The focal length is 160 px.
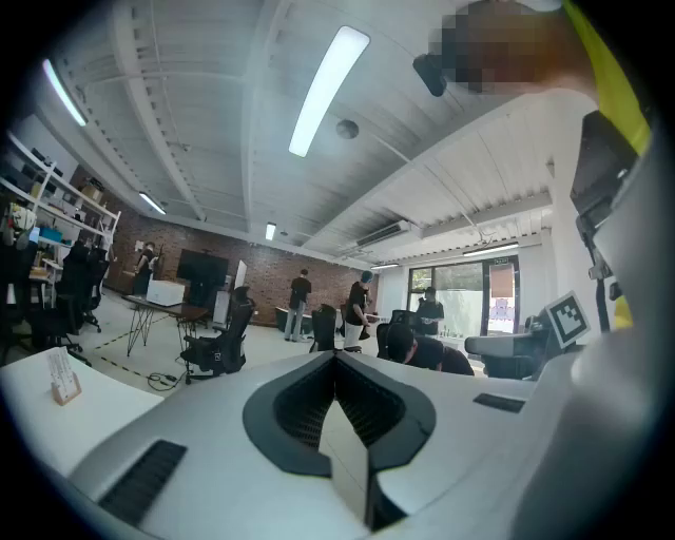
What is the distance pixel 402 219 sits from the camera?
119.71 inches

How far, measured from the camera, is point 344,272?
6.026 m

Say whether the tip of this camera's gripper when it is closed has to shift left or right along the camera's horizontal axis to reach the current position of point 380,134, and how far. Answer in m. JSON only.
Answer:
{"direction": "right", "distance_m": 0.439}

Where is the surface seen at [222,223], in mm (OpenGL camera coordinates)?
(-3486, 1424, -4114)

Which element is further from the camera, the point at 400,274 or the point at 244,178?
the point at 400,274

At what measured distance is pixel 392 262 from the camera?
5.845 metres

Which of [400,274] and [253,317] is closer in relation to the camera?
[253,317]

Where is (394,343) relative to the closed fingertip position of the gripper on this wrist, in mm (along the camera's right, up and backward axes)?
(292, -328, -647)

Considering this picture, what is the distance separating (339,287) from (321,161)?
4.481m

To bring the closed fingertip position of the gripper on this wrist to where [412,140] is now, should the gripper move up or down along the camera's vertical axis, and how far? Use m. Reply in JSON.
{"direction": "up", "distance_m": 1.426}

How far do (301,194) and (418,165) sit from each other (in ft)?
6.555

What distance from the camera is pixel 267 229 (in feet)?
11.378

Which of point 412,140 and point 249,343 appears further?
point 249,343

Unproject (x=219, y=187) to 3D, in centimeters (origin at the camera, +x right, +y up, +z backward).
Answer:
(-233.1, 165.0, -253.8)

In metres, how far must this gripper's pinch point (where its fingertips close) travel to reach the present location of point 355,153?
2.184

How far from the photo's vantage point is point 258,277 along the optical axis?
4564 millimetres

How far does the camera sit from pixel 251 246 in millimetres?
4539

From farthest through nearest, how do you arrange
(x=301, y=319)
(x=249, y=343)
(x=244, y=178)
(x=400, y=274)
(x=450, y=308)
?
(x=400, y=274)
(x=450, y=308)
(x=301, y=319)
(x=249, y=343)
(x=244, y=178)

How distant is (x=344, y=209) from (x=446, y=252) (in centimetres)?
350.7

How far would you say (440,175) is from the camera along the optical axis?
68.32 inches

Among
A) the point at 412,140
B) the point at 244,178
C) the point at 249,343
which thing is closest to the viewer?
the point at 412,140

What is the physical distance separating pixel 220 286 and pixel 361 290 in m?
3.439

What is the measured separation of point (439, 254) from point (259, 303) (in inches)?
222.76

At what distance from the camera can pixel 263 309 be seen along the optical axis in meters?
4.518

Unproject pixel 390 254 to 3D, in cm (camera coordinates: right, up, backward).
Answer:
(185.3, 52.7, -532.8)

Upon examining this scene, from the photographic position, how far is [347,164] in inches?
74.23

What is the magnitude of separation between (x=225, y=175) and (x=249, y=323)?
388.2cm
